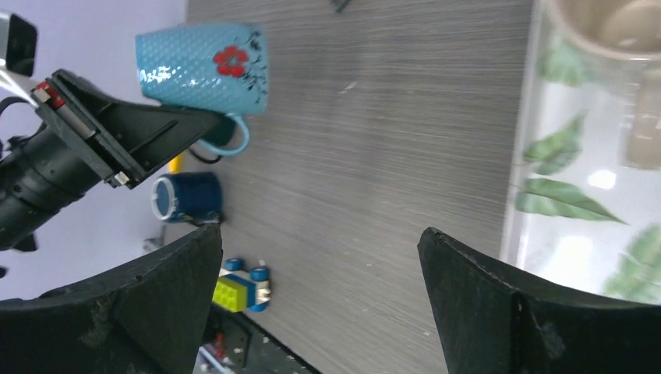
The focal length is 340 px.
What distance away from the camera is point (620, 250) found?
0.249 m

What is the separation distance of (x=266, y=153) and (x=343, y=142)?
144 mm

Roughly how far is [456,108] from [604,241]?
0.164 meters

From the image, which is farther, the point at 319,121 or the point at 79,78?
the point at 319,121

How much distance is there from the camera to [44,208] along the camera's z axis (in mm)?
267

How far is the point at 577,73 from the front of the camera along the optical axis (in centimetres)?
26.1

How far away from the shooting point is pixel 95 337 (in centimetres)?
6.7

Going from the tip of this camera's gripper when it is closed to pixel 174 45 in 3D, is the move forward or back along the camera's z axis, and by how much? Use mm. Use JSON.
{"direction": "forward", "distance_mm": 121}

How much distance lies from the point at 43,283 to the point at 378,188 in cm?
69.7

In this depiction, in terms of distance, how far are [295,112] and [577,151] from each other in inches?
12.84

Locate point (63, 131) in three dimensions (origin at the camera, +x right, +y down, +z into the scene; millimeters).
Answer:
(-195, -44, 247)

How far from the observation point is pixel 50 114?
0.799 feet

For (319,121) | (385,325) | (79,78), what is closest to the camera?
(79,78)

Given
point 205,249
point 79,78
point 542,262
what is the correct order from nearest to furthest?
point 205,249, point 79,78, point 542,262

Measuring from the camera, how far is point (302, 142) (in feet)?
1.510

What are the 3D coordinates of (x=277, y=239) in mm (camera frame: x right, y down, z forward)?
(-71, 71, 497)

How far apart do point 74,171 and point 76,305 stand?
25.8cm

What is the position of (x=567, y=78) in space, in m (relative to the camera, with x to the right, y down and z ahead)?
(0.192, -0.090, 0.265)

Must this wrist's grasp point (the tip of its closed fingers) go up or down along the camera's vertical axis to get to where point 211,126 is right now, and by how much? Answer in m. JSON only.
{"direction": "up", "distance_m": 0.076}

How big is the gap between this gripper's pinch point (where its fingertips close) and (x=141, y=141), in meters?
0.209

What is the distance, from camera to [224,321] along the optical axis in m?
0.574

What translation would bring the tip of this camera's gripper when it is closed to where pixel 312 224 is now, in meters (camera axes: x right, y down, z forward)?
(-0.015, 0.027, 0.303)

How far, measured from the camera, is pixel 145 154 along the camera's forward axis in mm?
283

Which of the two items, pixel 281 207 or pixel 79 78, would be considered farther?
pixel 281 207

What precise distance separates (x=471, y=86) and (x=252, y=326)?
461mm

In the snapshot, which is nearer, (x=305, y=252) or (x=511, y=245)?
(x=511, y=245)

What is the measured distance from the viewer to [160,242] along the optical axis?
2.483 feet
